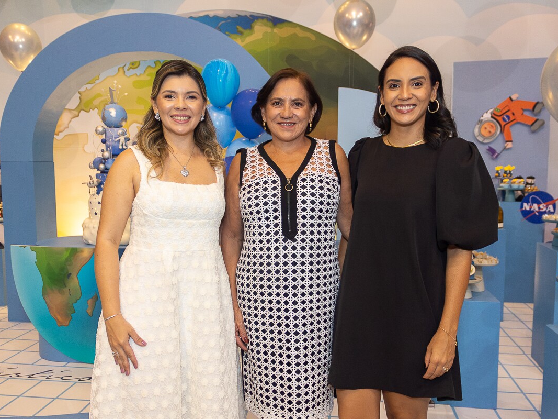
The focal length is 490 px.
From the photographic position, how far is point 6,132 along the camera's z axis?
402 cm

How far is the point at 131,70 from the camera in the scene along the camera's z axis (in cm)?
668

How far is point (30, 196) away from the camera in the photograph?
411 cm

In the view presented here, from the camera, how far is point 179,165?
71.2 inches

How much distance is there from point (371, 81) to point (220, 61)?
152 inches

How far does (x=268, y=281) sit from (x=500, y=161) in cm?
493

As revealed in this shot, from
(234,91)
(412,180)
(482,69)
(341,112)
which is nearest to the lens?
(412,180)

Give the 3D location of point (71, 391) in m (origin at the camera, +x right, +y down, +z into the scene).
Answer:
(-1.31, 1.15, 3.11)

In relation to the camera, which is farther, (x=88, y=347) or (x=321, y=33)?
(x=321, y=33)

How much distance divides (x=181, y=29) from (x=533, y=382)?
10.9 ft

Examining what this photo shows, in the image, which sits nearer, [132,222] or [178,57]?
[132,222]

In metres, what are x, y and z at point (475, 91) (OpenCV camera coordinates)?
(2.37, -1.42, 5.81)

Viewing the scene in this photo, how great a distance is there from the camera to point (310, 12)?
6.23 m

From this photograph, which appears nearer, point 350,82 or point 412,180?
point 412,180

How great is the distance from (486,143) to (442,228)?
15.8 feet

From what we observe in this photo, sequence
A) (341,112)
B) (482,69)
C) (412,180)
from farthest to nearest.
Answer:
1. (482,69)
2. (341,112)
3. (412,180)

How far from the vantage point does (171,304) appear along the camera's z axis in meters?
1.72

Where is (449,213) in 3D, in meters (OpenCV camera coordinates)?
(0.55, 0.01, 1.56)

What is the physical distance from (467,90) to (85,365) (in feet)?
16.5

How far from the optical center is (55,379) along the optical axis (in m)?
3.31

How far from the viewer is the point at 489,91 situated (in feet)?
18.9

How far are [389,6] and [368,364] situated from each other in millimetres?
5435

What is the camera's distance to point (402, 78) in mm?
1641
